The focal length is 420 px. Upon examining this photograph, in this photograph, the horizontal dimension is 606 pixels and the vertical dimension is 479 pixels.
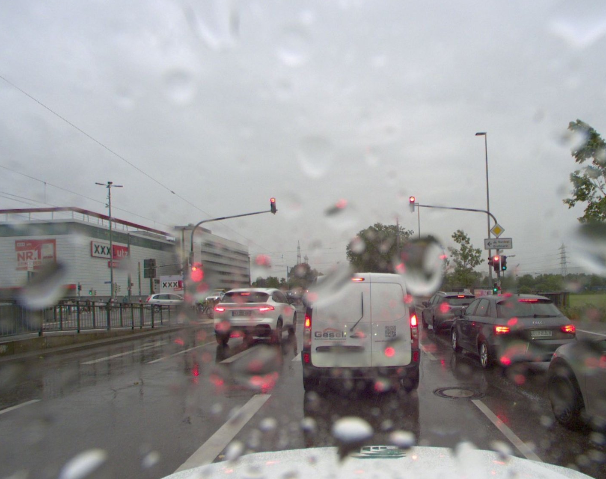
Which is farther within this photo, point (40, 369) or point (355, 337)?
point (40, 369)

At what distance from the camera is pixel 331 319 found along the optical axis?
5.82 m

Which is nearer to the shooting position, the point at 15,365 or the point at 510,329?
the point at 510,329

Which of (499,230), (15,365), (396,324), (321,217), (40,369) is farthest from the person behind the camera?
(499,230)

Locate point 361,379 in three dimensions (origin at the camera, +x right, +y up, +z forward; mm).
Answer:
(835, -1910, 5513)

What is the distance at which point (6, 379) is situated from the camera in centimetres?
1044

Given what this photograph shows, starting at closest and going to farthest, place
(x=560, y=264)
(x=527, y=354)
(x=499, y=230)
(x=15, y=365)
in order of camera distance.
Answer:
(x=527, y=354), (x=15, y=365), (x=560, y=264), (x=499, y=230)

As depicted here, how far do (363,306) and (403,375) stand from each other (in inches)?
43.7

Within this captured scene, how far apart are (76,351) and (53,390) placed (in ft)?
4.07

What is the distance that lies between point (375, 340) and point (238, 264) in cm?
680

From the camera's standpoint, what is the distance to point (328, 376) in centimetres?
563

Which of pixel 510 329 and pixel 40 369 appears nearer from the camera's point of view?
pixel 510 329

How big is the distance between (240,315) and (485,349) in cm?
679

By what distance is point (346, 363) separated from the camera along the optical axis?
18.6 feet

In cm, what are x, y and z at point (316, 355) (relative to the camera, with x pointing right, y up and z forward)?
(23, -161, 575)

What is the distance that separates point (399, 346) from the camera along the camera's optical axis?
18.4 feet

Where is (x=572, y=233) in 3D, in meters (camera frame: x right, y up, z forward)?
(14.17, 0.36, 19.96)

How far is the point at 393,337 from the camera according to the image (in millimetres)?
5645

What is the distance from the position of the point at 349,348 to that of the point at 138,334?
449 inches

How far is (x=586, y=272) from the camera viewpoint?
1954cm

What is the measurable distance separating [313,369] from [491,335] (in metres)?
3.48

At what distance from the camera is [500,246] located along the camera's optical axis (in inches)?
853

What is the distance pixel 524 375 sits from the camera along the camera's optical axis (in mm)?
6506
